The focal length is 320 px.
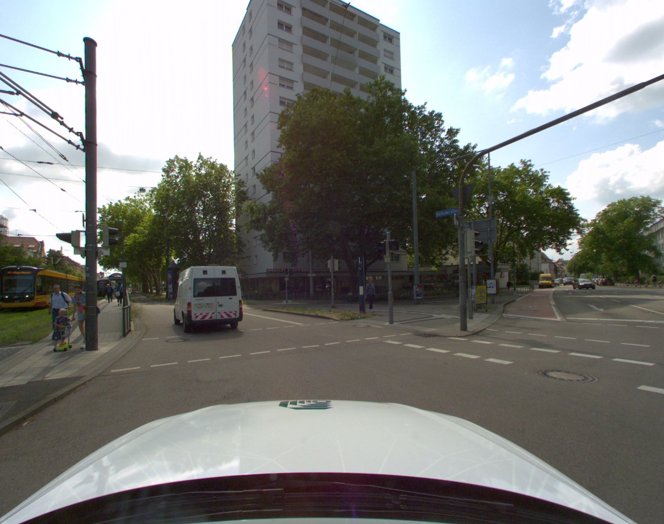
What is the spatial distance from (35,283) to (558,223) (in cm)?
5170

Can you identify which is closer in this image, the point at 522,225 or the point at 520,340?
the point at 520,340

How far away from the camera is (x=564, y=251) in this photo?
135 ft

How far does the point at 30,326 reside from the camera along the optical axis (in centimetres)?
1329

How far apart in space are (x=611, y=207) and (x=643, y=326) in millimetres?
77727

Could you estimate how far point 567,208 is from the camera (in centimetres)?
3936

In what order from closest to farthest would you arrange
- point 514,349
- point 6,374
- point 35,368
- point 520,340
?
point 6,374, point 35,368, point 514,349, point 520,340

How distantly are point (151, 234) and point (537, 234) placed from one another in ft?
166

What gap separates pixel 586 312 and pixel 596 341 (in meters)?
9.72

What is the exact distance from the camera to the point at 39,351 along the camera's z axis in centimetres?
761

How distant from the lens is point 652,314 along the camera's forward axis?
14.6 m

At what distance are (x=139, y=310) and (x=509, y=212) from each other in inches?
1669

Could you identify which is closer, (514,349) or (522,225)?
(514,349)

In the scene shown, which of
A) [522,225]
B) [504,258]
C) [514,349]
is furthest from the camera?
[522,225]

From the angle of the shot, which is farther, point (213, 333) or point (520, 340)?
point (213, 333)

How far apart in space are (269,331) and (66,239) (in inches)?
252

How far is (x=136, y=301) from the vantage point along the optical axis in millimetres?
17774

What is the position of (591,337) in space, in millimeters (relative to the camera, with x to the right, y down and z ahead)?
(6942, 2044, 9325)

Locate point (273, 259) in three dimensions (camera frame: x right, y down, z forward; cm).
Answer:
(-843, -37, 4355)

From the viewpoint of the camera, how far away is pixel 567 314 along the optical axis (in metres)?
15.9

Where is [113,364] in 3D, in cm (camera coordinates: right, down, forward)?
(-471, 217, 628)

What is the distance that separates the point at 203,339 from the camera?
9.34 meters

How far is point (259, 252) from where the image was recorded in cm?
4748
